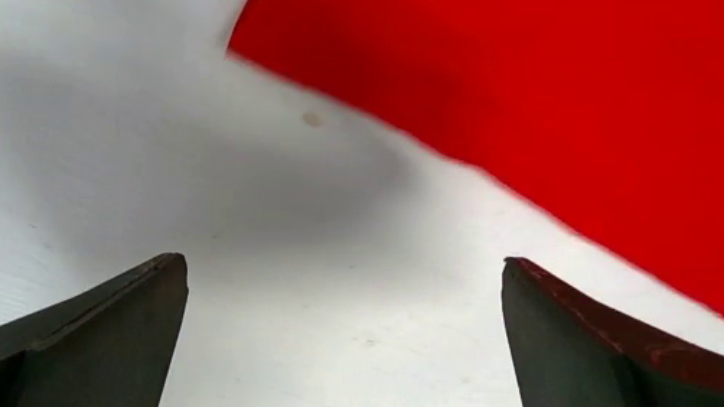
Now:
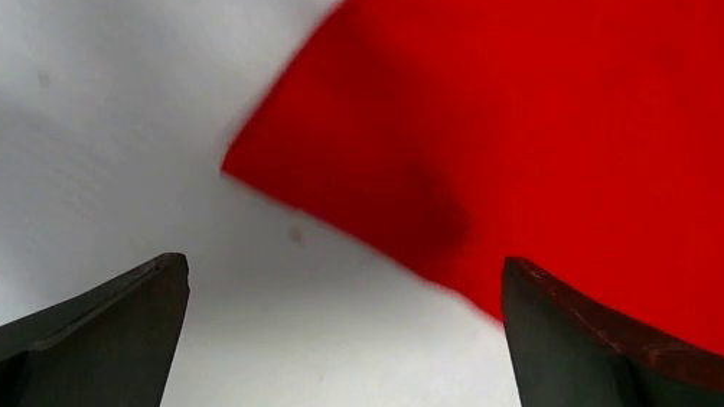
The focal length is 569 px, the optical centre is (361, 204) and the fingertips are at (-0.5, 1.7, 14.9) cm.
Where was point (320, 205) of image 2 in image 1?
[329, 82]
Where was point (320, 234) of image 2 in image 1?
[335, 111]
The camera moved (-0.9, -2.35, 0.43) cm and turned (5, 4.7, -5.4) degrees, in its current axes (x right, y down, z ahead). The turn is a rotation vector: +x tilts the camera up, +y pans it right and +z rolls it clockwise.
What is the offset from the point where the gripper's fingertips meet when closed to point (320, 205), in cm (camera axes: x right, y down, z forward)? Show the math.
In image 1: (329, 82)
Lens distortion: small
Corrected for the turn = (329, 82) rotated by (-5, -4.7, 5.4) degrees = (292, 128)
Parallax in y = 128 - 205 = -77 px
Pixels from centre = 128 - 204 = -76 px
Depth = (focal length * move down - pixels from centre * move ahead) / parallax = (569 * (-2.35) - (-76) * 0.43) / (-77) = (-1337.15 - (-32.68)) / (-77) = -1304.47 / (-77) = 16.9 cm
Right of the camera = (x - centre x) * depth / focal length = (320 - 361) * 16.9 / 569 = -1.2 cm
Down from the camera = (y - centre y) * depth / focal length = (205 - 204) * 16.9 / 569 = 0.0 cm
From the fingertips = (right, down, depth) - fingertips = (-1.2, 0.0, 16.9) - (-0.5, 1.7, 14.9) = (-0.7, -1.7, 2.0) cm
Between the fingers? no
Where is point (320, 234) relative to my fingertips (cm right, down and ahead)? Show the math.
In image 1: (335, 111)
Lens distortion: small
Corrected for the turn = (335, 111) rotated by (-5, -4.7, 5.4) degrees = (295, 157)
Parallax in y = 157 - 234 = -77 px
Pixels from centre = 157 - 204 = -47 px
Depth = (focal length * move down - pixels from centre * move ahead) / parallax = (569 * (-2.35) - (-47) * 0.43) / (-77) = (-1337.15 - (-20.21)) / (-77) = -1316.94 / (-77) = 17.1 cm
Right of the camera = (x - centre x) * depth / focal length = (320 - 361) * 17.1 / 569 = -1.2 cm
Down from the camera = (y - centre y) * depth / focal length = (234 - 204) * 17.1 / 569 = 0.9 cm
From the fingertips = (right, down, depth) - fingertips = (-1.2, 0.9, 17.1) - (-0.5, 1.7, 14.9) = (-0.7, -0.8, 2.2) cm
Between the fingers? no
